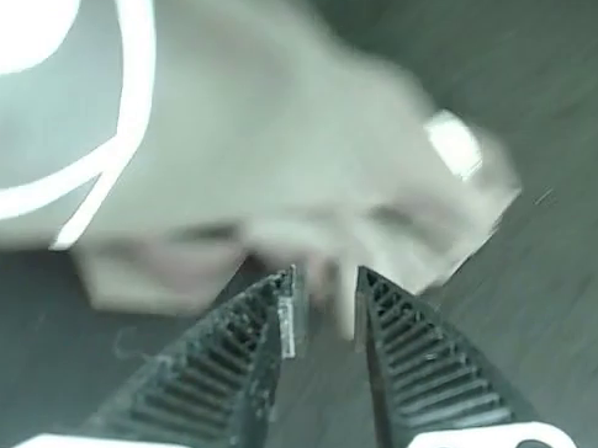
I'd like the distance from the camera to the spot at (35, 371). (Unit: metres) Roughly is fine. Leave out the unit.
0.21
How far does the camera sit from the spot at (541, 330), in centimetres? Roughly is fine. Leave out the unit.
20
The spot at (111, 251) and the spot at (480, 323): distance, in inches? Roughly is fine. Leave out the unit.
5
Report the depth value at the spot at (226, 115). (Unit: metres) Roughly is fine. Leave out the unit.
0.19
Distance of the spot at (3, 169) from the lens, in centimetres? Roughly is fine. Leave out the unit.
19
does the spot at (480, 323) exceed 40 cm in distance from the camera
no
